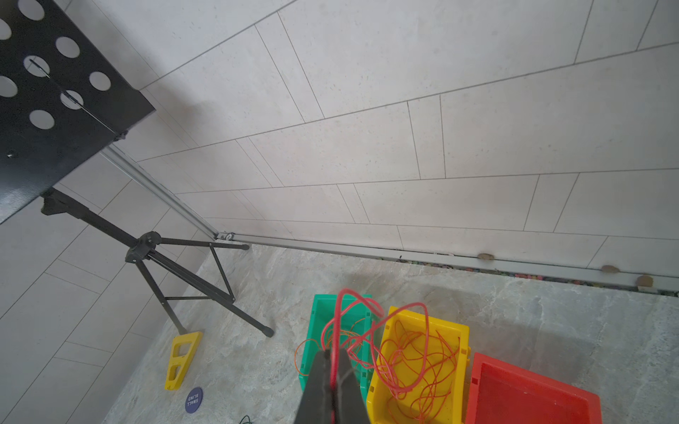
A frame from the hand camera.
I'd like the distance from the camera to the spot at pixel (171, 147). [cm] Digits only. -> 57.9
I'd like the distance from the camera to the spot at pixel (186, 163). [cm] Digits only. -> 61.9
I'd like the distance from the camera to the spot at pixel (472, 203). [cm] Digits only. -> 38.7
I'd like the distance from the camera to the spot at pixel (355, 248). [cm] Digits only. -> 62.5
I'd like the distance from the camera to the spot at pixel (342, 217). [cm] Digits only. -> 55.7
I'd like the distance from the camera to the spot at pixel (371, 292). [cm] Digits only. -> 53.0
